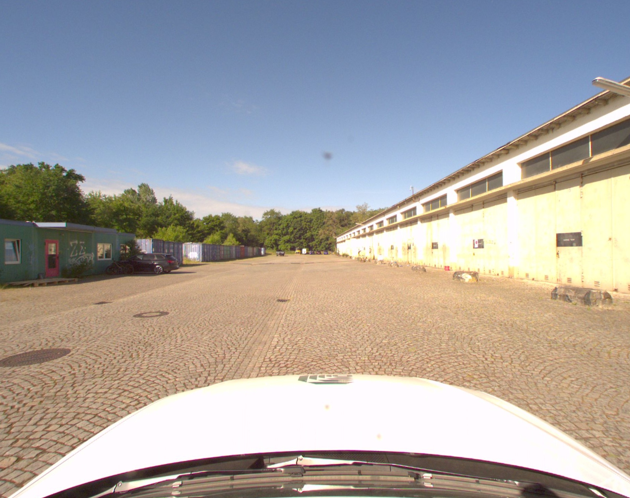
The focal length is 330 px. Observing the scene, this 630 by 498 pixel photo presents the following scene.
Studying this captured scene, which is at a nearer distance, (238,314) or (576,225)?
(238,314)

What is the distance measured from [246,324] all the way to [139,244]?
89.8ft

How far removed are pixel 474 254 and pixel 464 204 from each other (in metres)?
2.99

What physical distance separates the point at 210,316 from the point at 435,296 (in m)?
6.36

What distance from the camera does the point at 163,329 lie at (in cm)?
662

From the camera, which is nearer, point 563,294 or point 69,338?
point 69,338

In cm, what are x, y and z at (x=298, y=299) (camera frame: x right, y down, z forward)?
(-51, 161, 1076)

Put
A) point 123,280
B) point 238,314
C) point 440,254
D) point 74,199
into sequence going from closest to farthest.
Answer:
point 238,314
point 123,280
point 440,254
point 74,199

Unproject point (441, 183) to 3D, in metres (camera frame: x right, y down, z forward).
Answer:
(8.07, -4.11, 20.93)

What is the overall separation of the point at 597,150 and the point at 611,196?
1547mm

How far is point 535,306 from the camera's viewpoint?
772cm

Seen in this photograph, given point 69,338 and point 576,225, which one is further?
point 576,225

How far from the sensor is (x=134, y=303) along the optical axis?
10.2 m

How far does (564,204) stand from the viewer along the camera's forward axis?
11.2 meters

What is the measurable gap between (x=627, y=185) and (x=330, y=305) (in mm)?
8799

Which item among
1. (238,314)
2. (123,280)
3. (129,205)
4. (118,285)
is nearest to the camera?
(238,314)

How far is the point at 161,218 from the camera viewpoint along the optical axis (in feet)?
248

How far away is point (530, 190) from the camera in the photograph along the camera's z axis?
12.9 m

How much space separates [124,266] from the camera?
21777mm

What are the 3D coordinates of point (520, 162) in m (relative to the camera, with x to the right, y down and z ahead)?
(8.50, -3.52, 13.51)

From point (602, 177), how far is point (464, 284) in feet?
17.2

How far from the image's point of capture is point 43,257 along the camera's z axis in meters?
17.8

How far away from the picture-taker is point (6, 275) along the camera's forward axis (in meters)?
15.6
